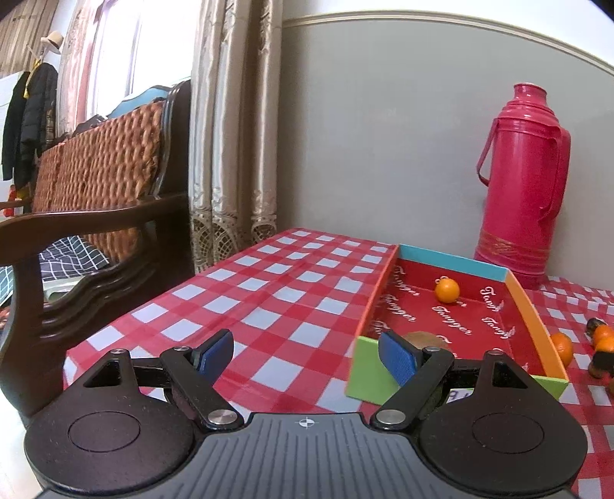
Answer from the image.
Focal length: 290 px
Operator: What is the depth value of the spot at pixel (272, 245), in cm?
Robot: Roughly 52.5 cm.
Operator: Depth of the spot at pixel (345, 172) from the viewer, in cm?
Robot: The spot at pixel (345, 172) sits about 62.0 cm away.
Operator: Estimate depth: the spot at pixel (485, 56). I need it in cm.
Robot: 39.8 cm from the camera.
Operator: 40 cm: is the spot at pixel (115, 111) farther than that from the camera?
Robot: Yes
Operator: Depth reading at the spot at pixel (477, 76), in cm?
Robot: Estimated at 42.5 cm.
